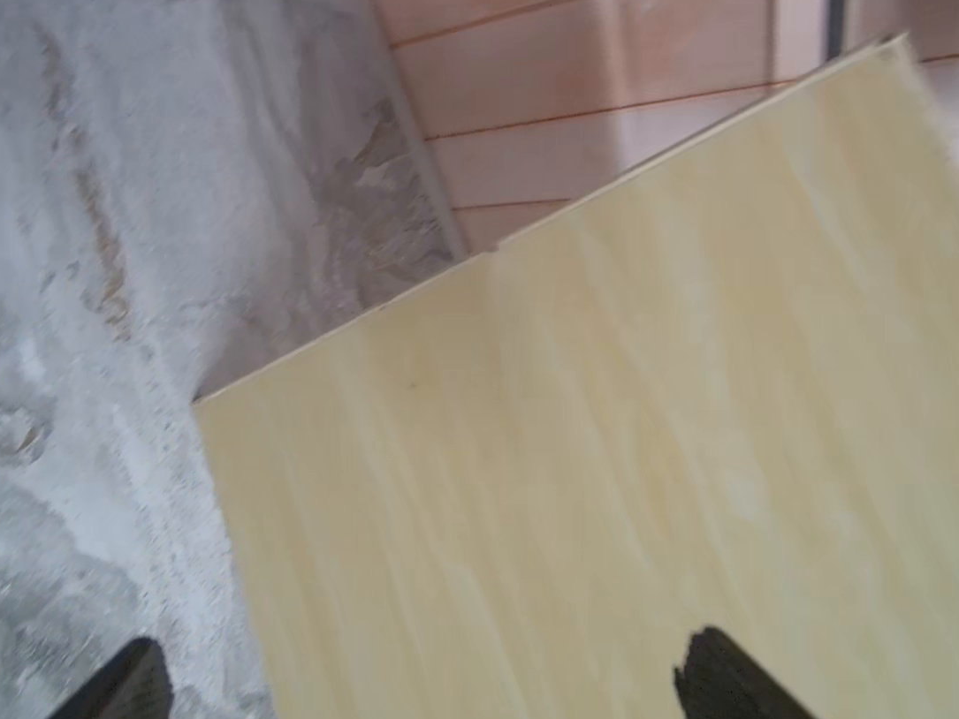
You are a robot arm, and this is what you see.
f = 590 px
> How far would the fingers have to move in a straight line to touch the plywood board seen at (717, 408)? Reply in plain English.
0.125 metres from the fingertips.
